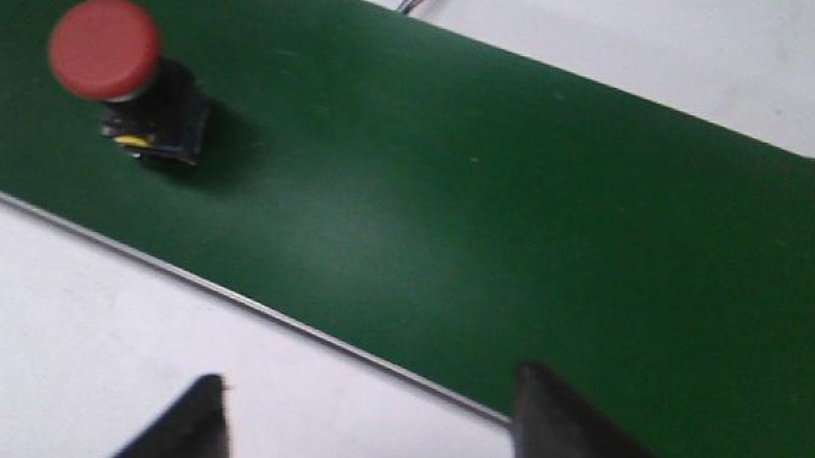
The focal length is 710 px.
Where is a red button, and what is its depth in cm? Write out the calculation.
Location: (103, 52)
Edges: (48, 48), (159, 48)
Size in pixels = 159 - 48 = 111 px
Physical size ≈ 3.7 cm
Depth = focal length × physical size / size in pixels = 710 × 3.7 / 111 = 23.7 cm
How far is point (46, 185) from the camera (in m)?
0.310
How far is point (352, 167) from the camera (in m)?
0.305
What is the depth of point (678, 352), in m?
0.280
